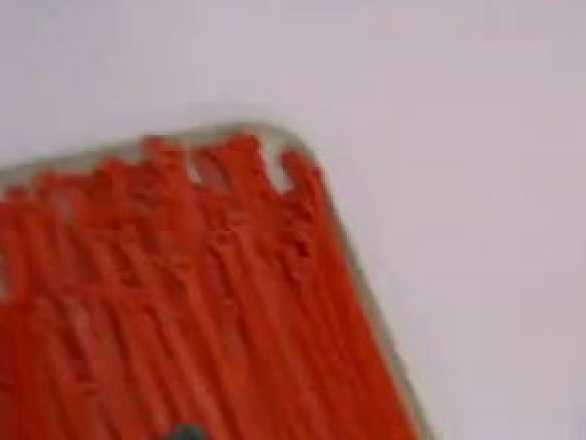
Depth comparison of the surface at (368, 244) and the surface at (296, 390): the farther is the surface at (368, 244).
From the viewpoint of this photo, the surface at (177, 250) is 336 mm away.
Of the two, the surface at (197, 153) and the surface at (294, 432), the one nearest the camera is the surface at (294, 432).
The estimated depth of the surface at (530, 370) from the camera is 349 mm.
